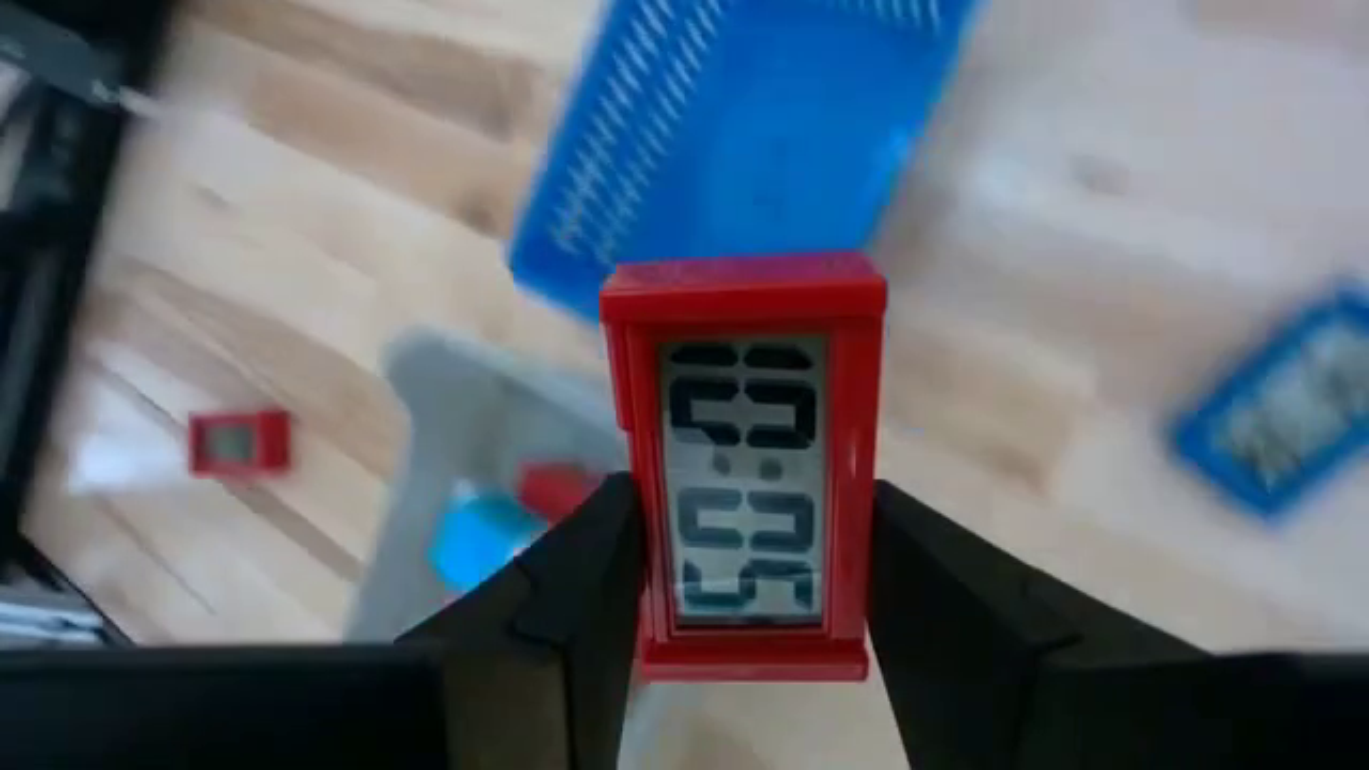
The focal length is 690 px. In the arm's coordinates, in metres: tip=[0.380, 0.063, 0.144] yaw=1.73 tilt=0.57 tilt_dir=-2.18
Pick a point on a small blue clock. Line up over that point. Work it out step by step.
Small blue clock: at (1275, 430)
Going straight down, the gripper lands at: (752, 507)
Offset right in the picture ≈ 0.107 m
Offset up in the picture ≈ 0.009 m
Picture right, in the arm's axes = (cos(yaw), sin(yaw)) = (cos(1.73), sin(1.73)) = (-0.159, 0.987)
Picture up, in the arm's axes = (-sin(yaw), cos(yaw)) = (-0.987, -0.159)
Move = offset right * picture right + offset up * picture up = 0.107 * (-0.159, 0.987) + 0.009 * (-0.987, -0.159) = (-0.026, 0.104) m
Target = tip + move = (0.380, 0.063) + (-0.026, 0.104) = (0.354, 0.167) m
Length of the move = sqrt((-0.026)^2 + 0.104^2) = 0.107 m
Lined up before the move (within 0.02 m)? 0.107 >= 0.02, so no
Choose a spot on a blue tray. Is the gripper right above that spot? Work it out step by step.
Blue tray: at (754, 103)
Going straight down, the gripper lands at: (752, 507)
Offset right in the picture ≈ -0.052 m
Offset up in the picture ≈ 0.135 m
Picture right, in the arm's axes = (cos(yaw), sin(yaw)) = (cos(1.73), sin(1.73)) = (-0.159, 0.987)
Picture up, in the arm's axes = (-sin(yaw), cos(yaw)) = (-0.987, -0.159)
Move = offset right * picture right + offset up * picture up = -0.052 * (-0.159, 0.987) + 0.135 * (-0.987, -0.159) = (-0.125, -0.073) m
Target = tip + move = (0.380, 0.063) + (-0.125, -0.073) = (0.255, -0.010) m
Length of the move = sqrt((-0.125)^2 + (-0.073)^2) = 0.145 m
Lined up (within 0.02 m)? 0.145 >= 0.02, so no
